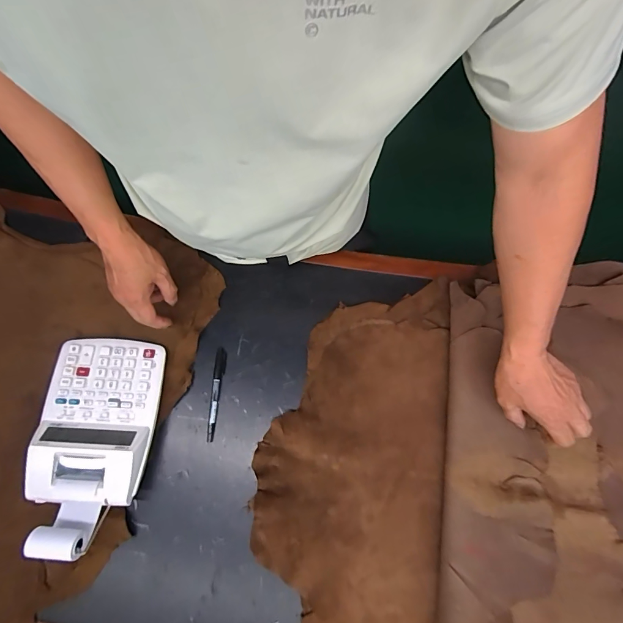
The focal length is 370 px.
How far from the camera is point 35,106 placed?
0.383m

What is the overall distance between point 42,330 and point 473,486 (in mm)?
698

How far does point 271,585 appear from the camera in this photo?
501mm

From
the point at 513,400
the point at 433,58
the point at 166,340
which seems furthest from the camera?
the point at 166,340

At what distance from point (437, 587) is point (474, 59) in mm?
578

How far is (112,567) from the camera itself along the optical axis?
516 mm

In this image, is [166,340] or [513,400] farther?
[166,340]

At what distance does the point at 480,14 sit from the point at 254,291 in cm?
47.4

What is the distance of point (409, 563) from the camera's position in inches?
19.16

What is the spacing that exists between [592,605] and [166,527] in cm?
56.0

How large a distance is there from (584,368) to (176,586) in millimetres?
658

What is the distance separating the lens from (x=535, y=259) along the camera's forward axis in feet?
1.189

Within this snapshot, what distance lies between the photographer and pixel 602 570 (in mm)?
458

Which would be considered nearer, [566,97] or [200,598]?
[566,97]

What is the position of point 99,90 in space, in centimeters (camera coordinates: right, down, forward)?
(-13.9, -14.5, 24.1)

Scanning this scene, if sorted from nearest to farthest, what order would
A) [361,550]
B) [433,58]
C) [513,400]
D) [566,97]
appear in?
1. [433,58]
2. [566,97]
3. [513,400]
4. [361,550]

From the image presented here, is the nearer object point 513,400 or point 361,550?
point 513,400

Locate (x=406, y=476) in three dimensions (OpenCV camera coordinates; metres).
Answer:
(0.132, 0.231, 0.513)

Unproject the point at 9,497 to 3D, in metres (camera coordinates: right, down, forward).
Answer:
(-0.443, 0.274, 0.539)

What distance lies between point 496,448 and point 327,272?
0.360 metres

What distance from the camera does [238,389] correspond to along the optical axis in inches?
22.42

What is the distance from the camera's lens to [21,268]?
0.635 meters

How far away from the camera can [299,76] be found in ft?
0.725
